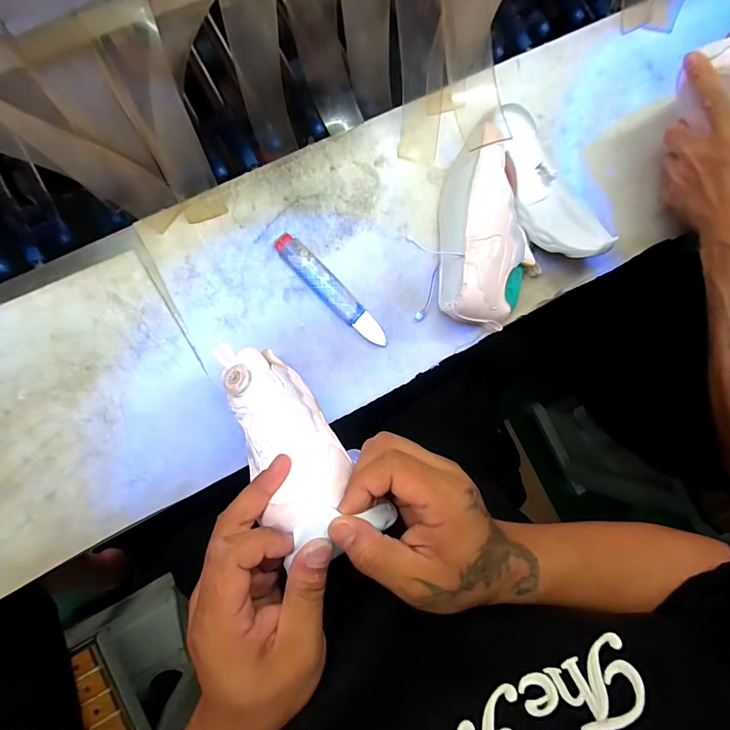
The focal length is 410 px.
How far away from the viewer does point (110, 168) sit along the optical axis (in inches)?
16.72

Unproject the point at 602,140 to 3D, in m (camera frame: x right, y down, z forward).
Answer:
(0.295, -0.278, 0.504)

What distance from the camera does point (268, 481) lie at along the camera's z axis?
0.273m

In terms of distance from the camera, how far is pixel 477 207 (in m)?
0.413

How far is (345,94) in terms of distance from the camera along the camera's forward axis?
473 millimetres

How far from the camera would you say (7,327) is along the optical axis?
1.400ft

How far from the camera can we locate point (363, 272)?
472 millimetres

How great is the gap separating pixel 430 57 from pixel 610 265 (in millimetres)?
310

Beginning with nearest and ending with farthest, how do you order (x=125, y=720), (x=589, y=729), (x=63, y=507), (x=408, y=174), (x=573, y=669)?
1. (x=589, y=729)
2. (x=573, y=669)
3. (x=63, y=507)
4. (x=408, y=174)
5. (x=125, y=720)

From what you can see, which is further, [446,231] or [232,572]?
[446,231]

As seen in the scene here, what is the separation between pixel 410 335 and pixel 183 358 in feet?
0.825

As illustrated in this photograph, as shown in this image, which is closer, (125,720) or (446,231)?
(446,231)

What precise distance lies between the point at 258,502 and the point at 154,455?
0.221 m

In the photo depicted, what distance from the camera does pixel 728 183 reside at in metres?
0.390

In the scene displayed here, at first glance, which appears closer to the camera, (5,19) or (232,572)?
(232,572)

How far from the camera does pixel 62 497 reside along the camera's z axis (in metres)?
0.419

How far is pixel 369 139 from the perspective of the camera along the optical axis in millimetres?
487

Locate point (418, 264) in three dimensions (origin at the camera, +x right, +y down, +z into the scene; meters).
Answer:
(0.063, -0.117, 0.474)

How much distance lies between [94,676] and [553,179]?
94.2cm

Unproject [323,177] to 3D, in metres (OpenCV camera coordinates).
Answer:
(-0.048, -0.220, 0.477)

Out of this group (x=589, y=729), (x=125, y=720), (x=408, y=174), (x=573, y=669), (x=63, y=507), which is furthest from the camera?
(x=125, y=720)

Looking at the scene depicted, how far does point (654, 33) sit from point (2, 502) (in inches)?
37.24

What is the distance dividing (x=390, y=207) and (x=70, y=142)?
0.321 meters
